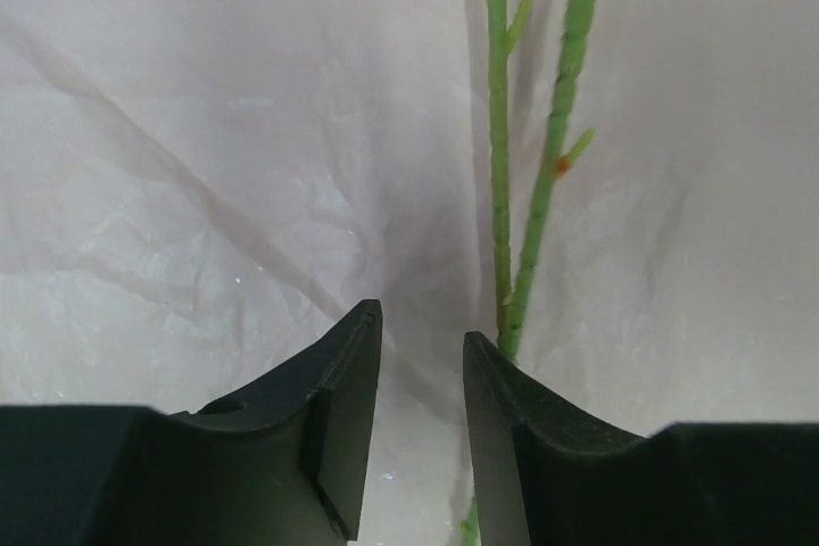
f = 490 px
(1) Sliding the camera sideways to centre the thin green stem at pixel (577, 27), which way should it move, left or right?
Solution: right
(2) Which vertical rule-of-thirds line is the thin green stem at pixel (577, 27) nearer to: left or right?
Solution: right
